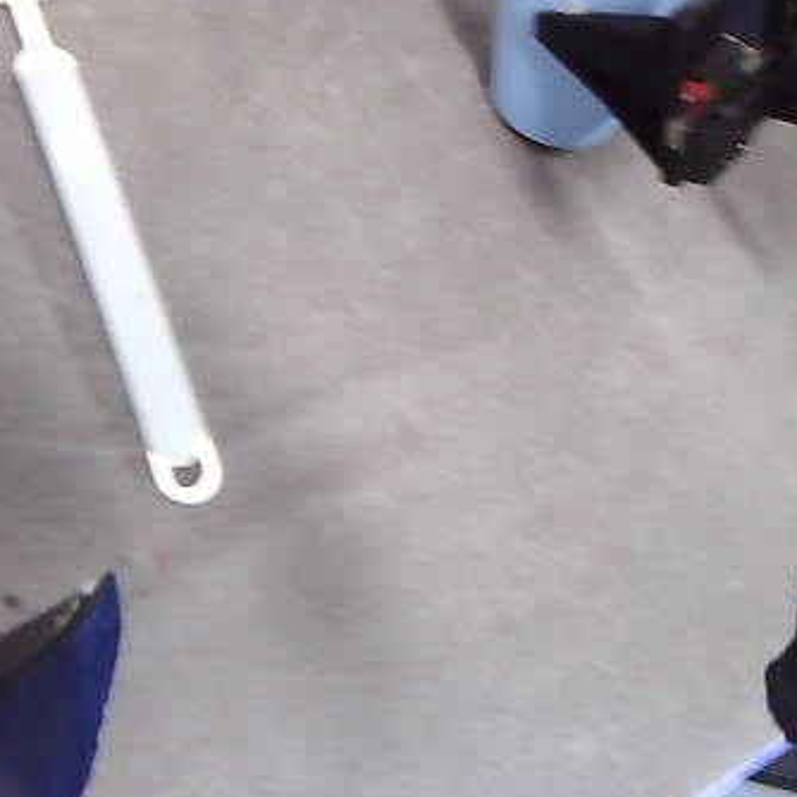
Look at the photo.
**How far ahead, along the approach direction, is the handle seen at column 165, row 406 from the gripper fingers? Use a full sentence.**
The axial distance from the jaws to the handle seen at column 165, row 406 is 20.9 cm.

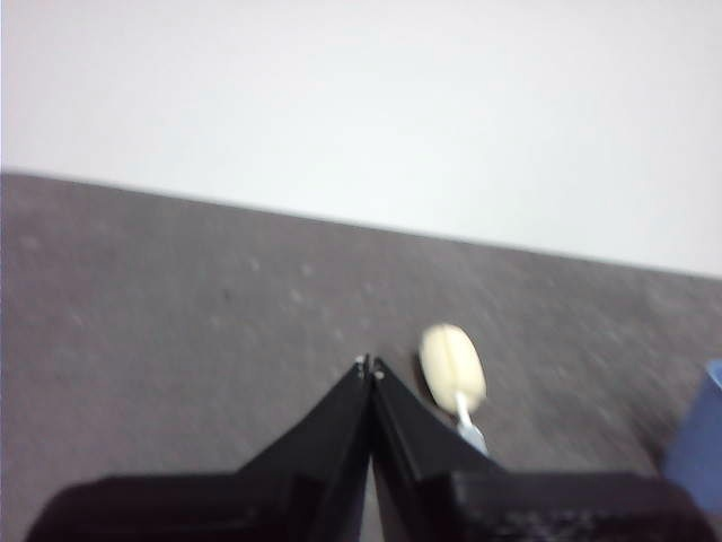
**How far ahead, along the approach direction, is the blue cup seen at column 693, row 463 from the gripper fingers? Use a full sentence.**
The axial distance from the jaws to the blue cup seen at column 693, row 463 is 22.4 cm.

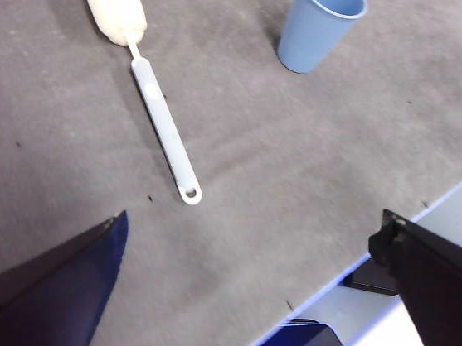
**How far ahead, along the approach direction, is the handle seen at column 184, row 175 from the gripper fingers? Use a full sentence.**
The axial distance from the jaws to the handle seen at column 184, row 175 is 20.7 cm.

